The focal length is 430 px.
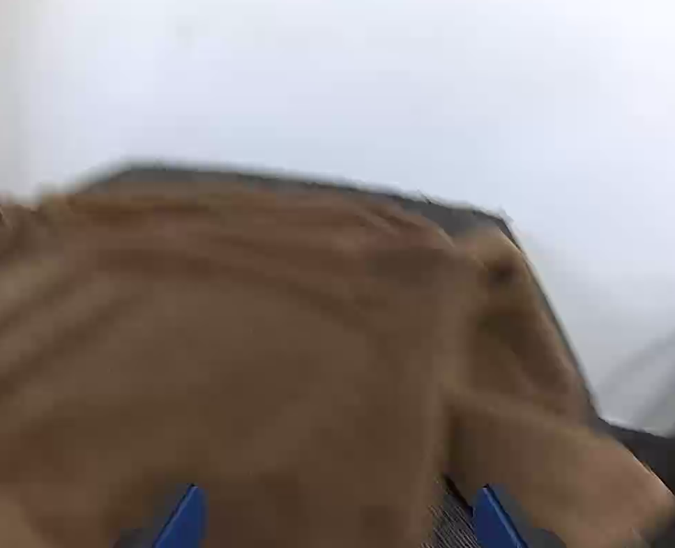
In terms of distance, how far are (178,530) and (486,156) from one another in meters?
0.777

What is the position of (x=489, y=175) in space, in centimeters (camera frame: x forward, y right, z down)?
(75.5, 27.9, -19.2)

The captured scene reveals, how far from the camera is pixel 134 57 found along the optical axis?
703 millimetres

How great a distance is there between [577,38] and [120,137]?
2.939ft

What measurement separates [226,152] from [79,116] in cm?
35.8

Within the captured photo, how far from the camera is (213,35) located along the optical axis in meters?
0.681

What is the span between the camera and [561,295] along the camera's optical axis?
32.74 inches

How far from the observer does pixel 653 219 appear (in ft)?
2.326

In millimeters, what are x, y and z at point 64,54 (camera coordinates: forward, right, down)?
(690, -559, -500)

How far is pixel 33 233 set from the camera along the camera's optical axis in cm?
42.2

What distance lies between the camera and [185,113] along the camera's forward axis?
2.511 ft

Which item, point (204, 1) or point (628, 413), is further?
point (628, 413)

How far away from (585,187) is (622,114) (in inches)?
6.74

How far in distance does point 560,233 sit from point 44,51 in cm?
113.9

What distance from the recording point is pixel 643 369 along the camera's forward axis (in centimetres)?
85.8

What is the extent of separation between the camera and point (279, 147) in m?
0.785

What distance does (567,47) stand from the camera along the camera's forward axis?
0.612 m

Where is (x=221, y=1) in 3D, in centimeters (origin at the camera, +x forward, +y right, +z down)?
(64.6, -20.2, -50.6)

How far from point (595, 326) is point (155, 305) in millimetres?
897
